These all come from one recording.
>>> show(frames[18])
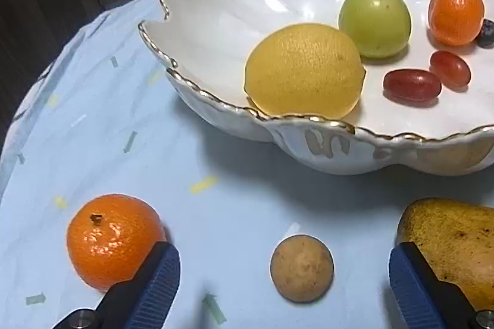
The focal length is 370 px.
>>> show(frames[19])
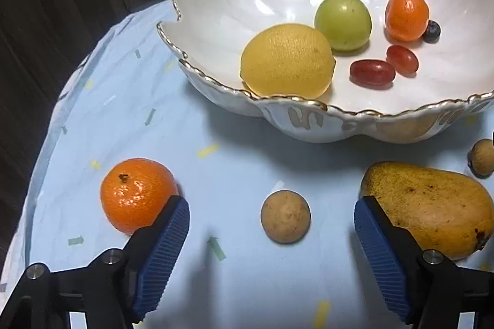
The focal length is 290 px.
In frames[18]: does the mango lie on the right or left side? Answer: right
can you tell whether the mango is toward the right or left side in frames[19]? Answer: right
